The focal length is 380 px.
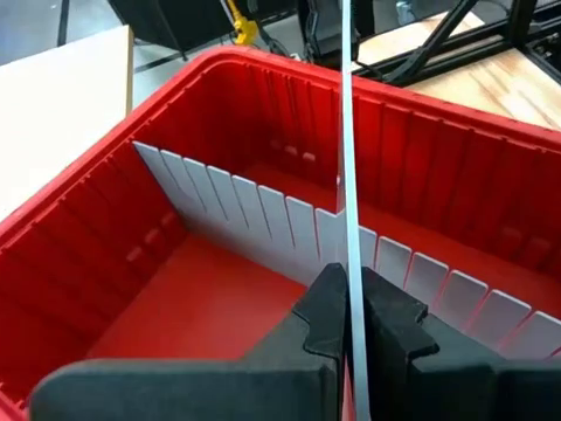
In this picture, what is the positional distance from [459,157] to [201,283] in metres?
0.36

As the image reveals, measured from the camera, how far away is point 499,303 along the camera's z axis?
0.909 ft

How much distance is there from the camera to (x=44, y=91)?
2.959ft

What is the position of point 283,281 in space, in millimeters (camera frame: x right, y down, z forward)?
(5, 92, 492)

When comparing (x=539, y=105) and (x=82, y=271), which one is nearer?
(x=82, y=271)

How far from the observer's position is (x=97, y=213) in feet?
1.41

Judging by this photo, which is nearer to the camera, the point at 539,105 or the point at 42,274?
the point at 42,274

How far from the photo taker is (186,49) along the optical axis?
251.3 centimetres

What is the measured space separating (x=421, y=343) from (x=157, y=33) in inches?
111.20

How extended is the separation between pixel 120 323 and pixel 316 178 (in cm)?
32.3

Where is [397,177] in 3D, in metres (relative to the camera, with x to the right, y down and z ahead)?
(0.146, -0.041, 0.459)

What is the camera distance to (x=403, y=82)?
696mm

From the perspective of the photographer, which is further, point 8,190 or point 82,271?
point 8,190

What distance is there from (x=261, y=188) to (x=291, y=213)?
37mm

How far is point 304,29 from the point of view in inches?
25.16

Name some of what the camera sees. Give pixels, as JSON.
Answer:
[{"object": "panel", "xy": [345, 140]}]

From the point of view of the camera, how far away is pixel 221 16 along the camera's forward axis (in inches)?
98.21

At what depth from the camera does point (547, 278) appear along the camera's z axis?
1.357ft
